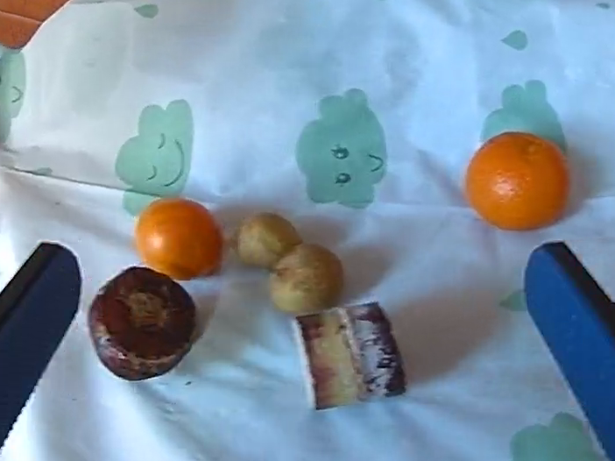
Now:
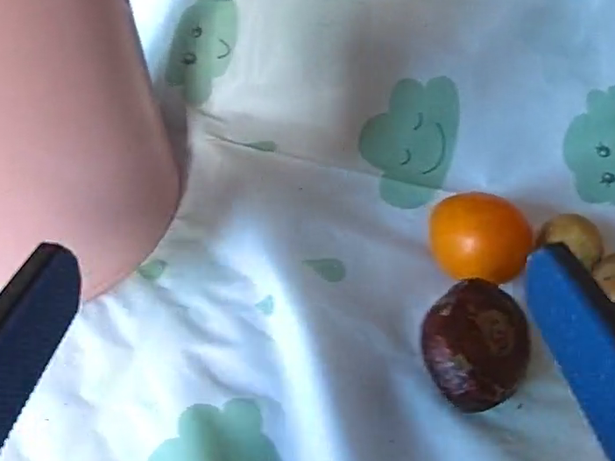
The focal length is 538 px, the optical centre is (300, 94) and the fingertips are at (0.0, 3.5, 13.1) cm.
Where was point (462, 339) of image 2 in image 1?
[107, 315]
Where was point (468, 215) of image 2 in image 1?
[155, 216]
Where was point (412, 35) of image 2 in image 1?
[159, 66]
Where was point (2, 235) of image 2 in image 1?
out of view
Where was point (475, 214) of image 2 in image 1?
[159, 217]
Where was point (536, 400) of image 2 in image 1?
[207, 378]
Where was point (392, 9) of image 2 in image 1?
[145, 44]
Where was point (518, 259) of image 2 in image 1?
[202, 255]
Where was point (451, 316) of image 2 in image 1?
[103, 296]
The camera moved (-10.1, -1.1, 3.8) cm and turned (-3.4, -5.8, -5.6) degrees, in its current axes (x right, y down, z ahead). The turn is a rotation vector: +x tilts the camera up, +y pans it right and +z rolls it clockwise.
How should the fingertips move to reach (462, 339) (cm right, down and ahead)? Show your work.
Same point in image 1: (107, 315)
Lens distortion: too large to triangulate
Estimated depth ≈ 13.6 cm
Right of the camera ≈ 4.6 cm
Down from the camera ≈ 6.9 cm
From the fingertips = (right, down, depth) − fingertips = (4.6, 6.9, 13.6) − (0.0, 3.5, 13.1) = (4.6, 3.4, 0.5) cm
Between the fingers? no
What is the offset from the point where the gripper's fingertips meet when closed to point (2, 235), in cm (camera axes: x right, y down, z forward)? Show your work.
Same point in image 1: out of view, so can't triangulate
Estimated depth ≈ 16.3 cm
Right of the camera ≈ -10.5 cm
Down from the camera ≈ 4.9 cm
From the fingertips = (right, down, depth) − fingertips = (-10.5, 4.9, 16.3) − (0.0, 3.5, 13.1) = (-10.5, 1.4, 3.2) cm
Between the fingers? no
